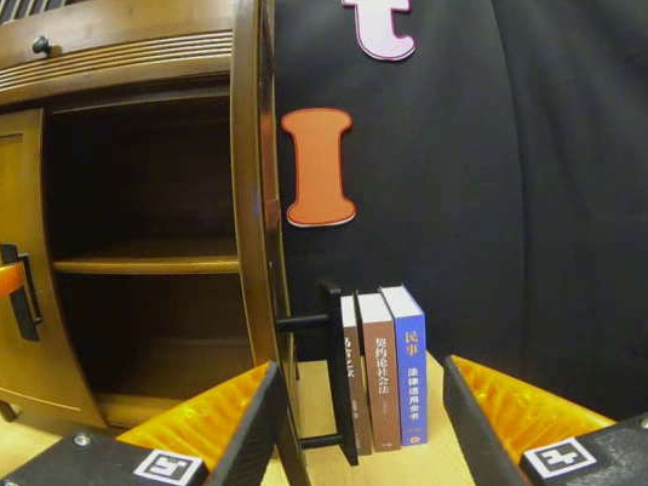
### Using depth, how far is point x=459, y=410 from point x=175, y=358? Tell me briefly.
The segment joining point x=459, y=410 and point x=175, y=358 has a length of 32 inches.

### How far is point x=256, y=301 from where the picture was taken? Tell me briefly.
In this image, the depth of point x=256, y=301 is roughly 6 inches.

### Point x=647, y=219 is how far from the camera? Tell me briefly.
The estimated depth of point x=647, y=219 from the camera is 24 inches.

